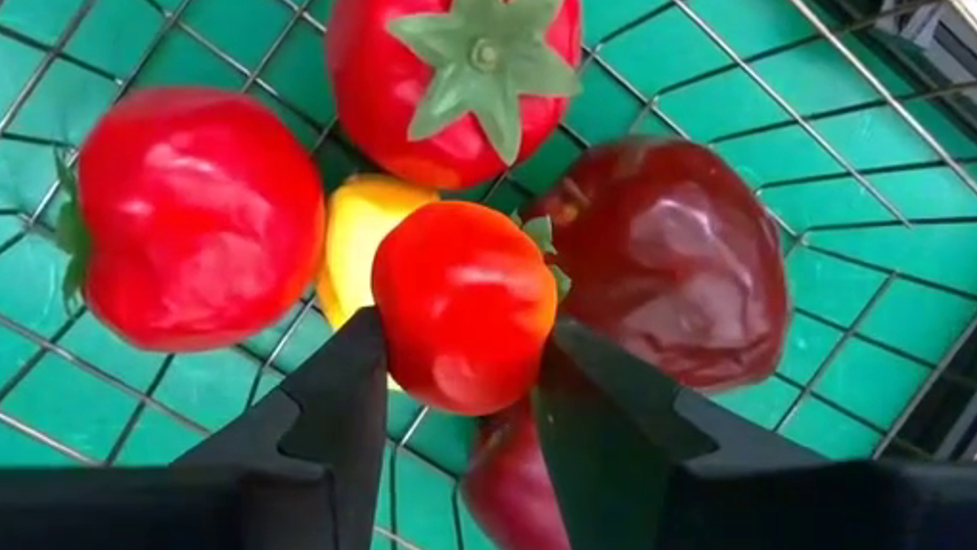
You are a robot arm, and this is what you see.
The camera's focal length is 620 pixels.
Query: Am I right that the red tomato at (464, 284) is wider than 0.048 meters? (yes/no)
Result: No.
